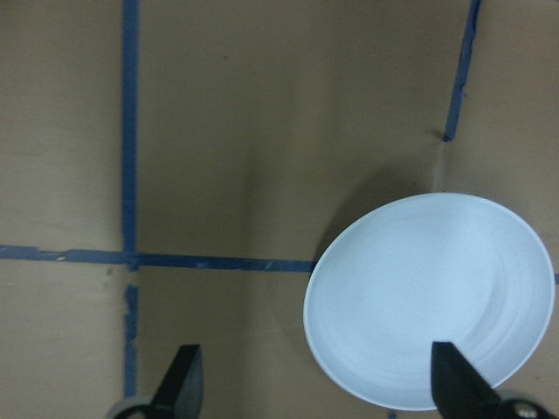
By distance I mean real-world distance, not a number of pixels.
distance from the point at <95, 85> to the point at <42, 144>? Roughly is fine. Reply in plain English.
Estimated: 6 cm.

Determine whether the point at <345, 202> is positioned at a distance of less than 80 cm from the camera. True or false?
True.

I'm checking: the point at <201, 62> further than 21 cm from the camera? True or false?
True.

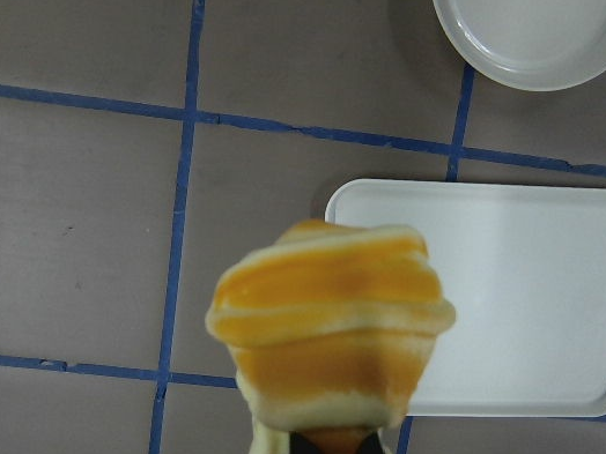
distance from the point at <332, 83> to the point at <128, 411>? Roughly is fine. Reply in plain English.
Estimated: 35 cm.

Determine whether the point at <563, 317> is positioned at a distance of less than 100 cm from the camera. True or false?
True.

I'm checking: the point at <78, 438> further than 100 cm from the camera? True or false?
False.

